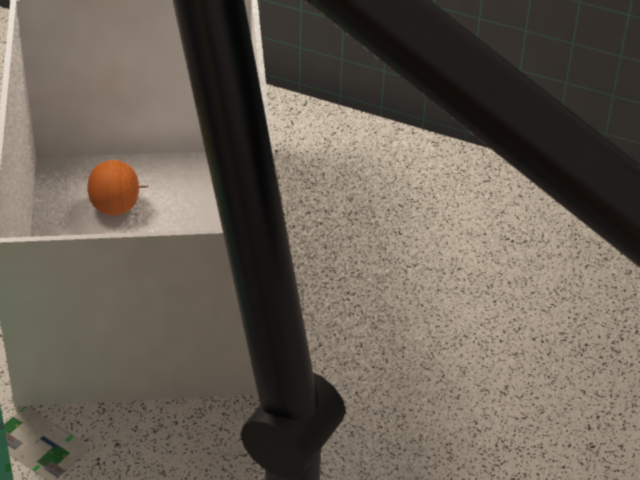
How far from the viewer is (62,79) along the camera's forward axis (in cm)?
172.2

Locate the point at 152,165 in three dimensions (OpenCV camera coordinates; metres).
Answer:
(-0.193, -0.086, 1.790)

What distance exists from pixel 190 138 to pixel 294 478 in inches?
24.01

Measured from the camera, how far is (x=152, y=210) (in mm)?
1734

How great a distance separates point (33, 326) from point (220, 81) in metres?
0.49

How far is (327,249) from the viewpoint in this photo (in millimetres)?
1699

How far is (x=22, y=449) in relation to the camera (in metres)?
1.49

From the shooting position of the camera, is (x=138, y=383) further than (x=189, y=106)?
No

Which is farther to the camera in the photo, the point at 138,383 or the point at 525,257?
the point at 525,257

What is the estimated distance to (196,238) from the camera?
1393 mm

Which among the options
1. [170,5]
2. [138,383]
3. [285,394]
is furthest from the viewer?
[170,5]

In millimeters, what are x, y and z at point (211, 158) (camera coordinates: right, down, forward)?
(-76, -57, 1097)

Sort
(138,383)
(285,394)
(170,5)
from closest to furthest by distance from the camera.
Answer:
(285,394) < (138,383) < (170,5)

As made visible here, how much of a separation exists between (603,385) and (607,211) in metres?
0.70

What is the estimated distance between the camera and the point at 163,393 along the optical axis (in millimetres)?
1531

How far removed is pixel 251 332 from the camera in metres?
1.19

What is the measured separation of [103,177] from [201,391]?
0.29 meters

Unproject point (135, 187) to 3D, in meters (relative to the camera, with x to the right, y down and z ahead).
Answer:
(-0.201, -0.057, 1.700)

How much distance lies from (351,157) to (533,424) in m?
0.44

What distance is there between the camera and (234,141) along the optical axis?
1.08 m

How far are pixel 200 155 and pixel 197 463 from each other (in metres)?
0.45

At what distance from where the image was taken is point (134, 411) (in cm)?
152.4

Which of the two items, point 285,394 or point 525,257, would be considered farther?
point 525,257
